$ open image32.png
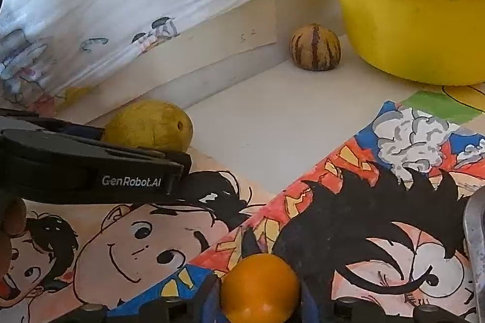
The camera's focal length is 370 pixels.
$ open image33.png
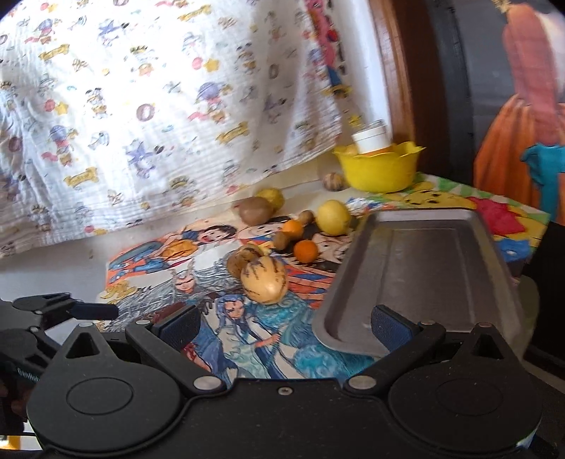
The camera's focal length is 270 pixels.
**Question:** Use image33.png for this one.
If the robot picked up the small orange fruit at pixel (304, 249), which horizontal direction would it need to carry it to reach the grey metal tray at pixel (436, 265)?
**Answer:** Right.

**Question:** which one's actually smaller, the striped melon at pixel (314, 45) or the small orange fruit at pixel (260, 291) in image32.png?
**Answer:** The small orange fruit.

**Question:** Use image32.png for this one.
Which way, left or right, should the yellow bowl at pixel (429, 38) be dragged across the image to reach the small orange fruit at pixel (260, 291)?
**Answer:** Left.

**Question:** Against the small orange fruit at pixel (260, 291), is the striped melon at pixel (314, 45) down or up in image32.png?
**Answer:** Up.

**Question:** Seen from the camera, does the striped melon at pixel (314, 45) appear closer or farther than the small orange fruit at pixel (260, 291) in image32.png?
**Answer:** Farther.

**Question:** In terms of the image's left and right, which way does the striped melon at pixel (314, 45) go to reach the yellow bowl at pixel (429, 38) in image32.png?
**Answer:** Right.

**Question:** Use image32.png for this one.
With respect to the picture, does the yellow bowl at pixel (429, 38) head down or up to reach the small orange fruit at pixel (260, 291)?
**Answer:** Down.

